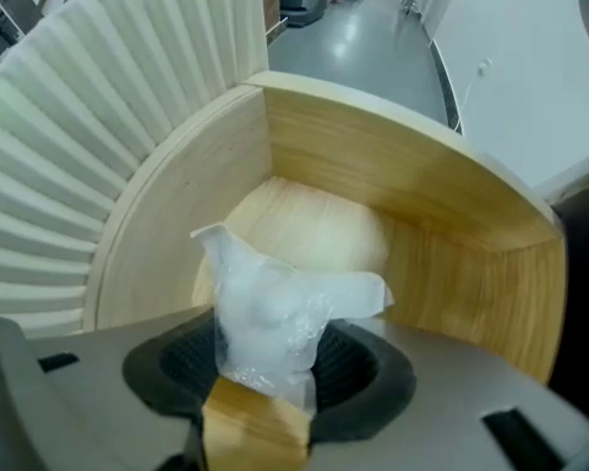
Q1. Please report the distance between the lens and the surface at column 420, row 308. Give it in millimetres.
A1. around 163 millimetres

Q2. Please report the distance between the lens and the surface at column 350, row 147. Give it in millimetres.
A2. around 111 millimetres

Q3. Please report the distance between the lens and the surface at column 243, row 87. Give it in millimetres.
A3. around 81 millimetres

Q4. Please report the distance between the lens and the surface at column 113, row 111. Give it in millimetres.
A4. around 43 millimetres

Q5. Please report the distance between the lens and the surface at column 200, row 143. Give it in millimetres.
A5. around 82 millimetres

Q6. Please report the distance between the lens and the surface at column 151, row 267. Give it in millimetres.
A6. around 92 millimetres

